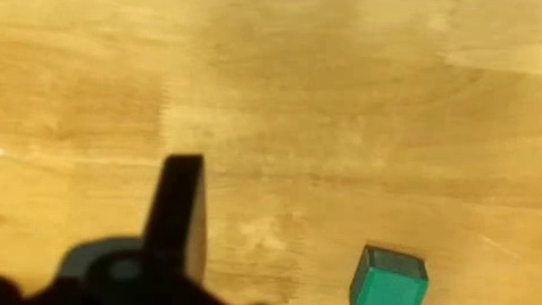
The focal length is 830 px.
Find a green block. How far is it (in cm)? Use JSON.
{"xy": [391, 289], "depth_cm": 45.4}
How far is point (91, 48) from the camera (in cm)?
43.6
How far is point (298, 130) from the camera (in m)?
0.45
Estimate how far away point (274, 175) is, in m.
0.46
